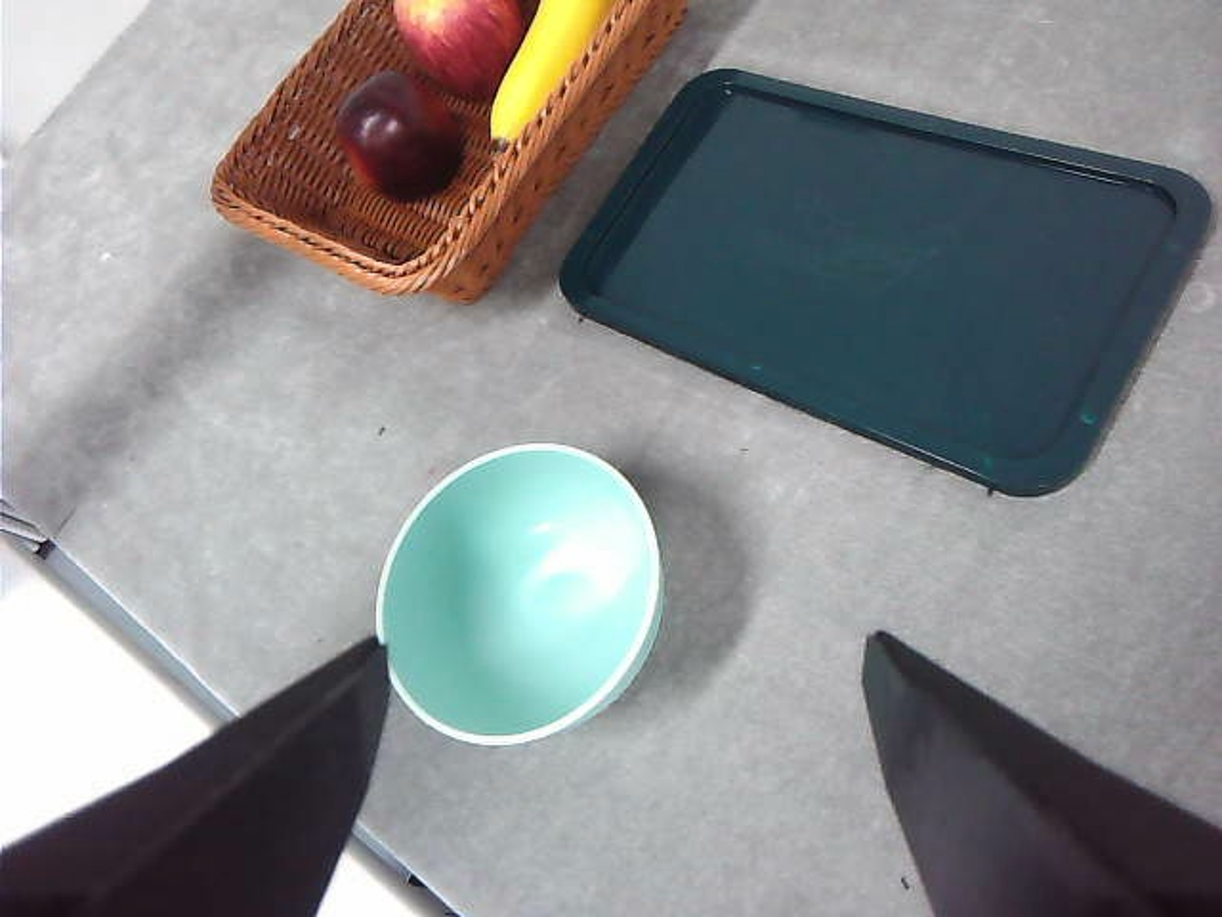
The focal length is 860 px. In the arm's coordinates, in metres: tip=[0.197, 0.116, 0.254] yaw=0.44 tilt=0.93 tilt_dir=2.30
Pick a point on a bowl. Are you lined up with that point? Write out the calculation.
Bowl: pixel (520, 591)
Where the gripper would land, going straight down: (846, 828)
Gap right in the picture: about -0.132 m
Gap up in the picture: about 0.101 m
Picture right, in the arm's axes = (cos(yaw), sin(yaw)) = (cos(0.44), sin(0.44)) = (0.905, 0.426)
Picture up, in the arm's axes = (-sin(yaw), cos(yaw)) = (-0.426, 0.905)
Move = gap right * picture right + gap up * picture up = -0.132 * (0.905, 0.426) + 0.101 * (-0.426, 0.905) = (-0.162, 0.035) m
Goal = tip + move = (0.197, 0.116) + (-0.162, 0.035) = (0.035, 0.151) m
Length of the move = sqrt((-0.162)^2 + 0.035^2) = 0.166 m
Lined up (within 0.02 m)? 0.166 >= 0.02, so no
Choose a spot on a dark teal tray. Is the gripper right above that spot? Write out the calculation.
Dark teal tray: pixel (948, 287)
Where the gripper would land, going straight down: (846, 828)
Gap right in the picture: about 0.071 m
Gap up in the picture: about 0.219 m
Picture right, in the arm's axes = (cos(yaw), sin(yaw)) = (cos(0.44), sin(0.44)) = (0.905, 0.426)
Picture up, in the arm's axes = (-sin(yaw), cos(yaw)) = (-0.426, 0.905)
Move = gap right * picture right + gap up * picture up = 0.071 * (0.905, 0.426) + 0.219 * (-0.426, 0.905) = (-0.029, 0.228) m
Goal = tip + move = (0.197, 0.116) + (-0.029, 0.228) = (0.168, 0.344) m
Length of the move = sqrt((-0.029)^2 + 0.228^2) = 0.230 m
Lined up (within 0.02 m)? 0.230 >= 0.02, so no
